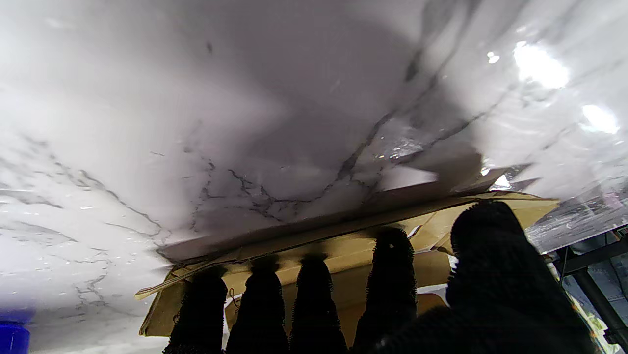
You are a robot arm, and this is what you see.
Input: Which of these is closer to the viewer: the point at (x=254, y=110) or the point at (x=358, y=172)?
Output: From the camera's viewpoint, the closer of the point at (x=254, y=110) and the point at (x=358, y=172) is the point at (x=254, y=110).
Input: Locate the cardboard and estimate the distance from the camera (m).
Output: (x=353, y=245), 0.133 meters
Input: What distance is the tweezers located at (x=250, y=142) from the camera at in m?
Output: The camera can't see the tweezers from here.
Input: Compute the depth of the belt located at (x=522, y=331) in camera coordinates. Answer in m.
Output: I can't find the belt in this picture.
